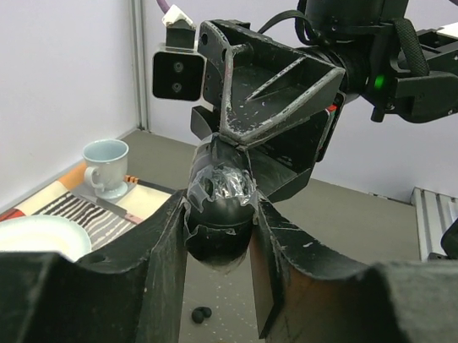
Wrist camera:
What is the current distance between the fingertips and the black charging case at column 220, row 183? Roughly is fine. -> about 4 cm
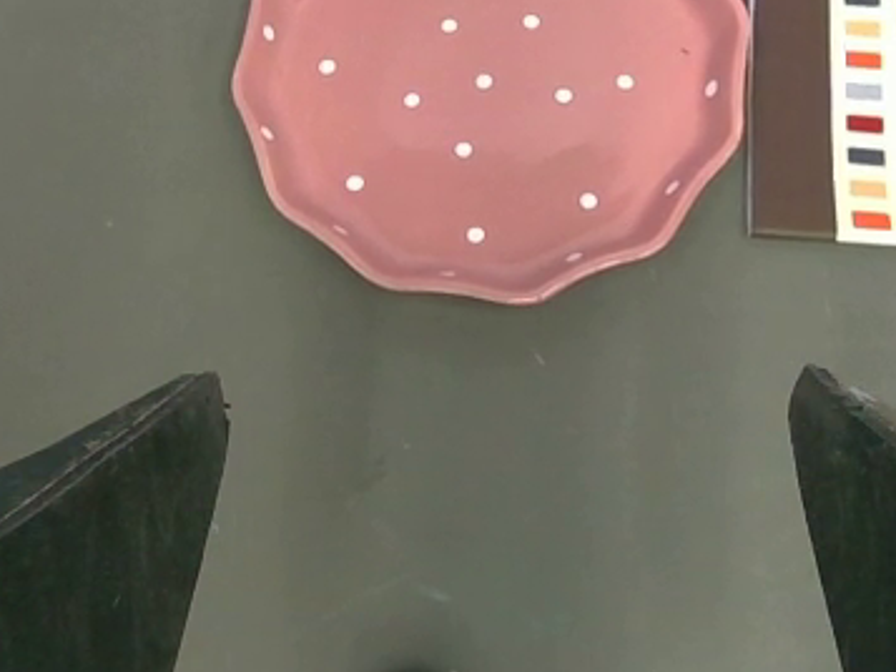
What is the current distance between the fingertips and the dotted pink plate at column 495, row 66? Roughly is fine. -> about 26 cm
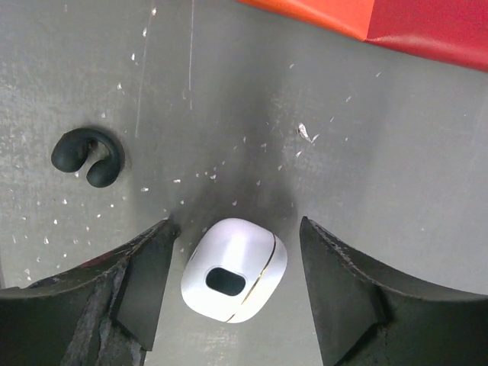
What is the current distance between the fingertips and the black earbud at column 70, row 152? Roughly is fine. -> about 8 cm
